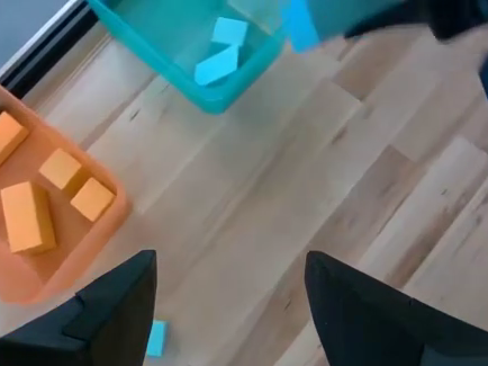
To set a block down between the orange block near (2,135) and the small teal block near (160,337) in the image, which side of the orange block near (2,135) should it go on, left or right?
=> right
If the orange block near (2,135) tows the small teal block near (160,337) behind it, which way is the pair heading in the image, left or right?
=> left
